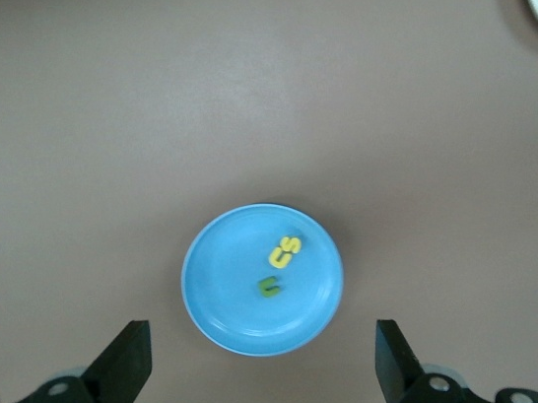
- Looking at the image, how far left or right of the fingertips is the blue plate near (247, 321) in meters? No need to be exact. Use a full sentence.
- The side-to-side move that centers the gripper on the blue plate near (247, 321) is 0.04 m left.
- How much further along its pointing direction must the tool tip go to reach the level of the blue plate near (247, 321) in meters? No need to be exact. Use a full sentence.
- In the gripper's forward direction, the gap from the tips to the blue plate near (247, 321) measures 0.32 m.
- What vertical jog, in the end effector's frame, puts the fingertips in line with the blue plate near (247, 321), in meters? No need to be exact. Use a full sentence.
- The up/down move of the end effector in its own frame that lines it up with the blue plate near (247, 321) is 0.15 m down.
